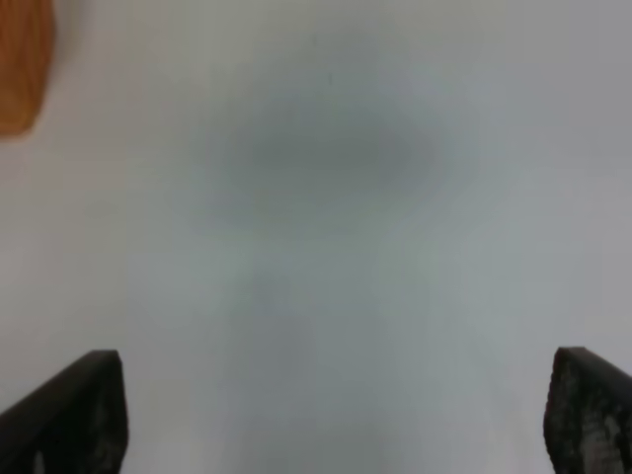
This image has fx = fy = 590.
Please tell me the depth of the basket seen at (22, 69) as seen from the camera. 402 mm
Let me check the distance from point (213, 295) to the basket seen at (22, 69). 202 mm
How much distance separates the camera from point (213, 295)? 370 mm
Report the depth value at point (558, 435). 116 mm
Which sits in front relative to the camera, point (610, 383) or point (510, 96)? point (610, 383)
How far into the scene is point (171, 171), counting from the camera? 401 mm
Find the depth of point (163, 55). 433 mm
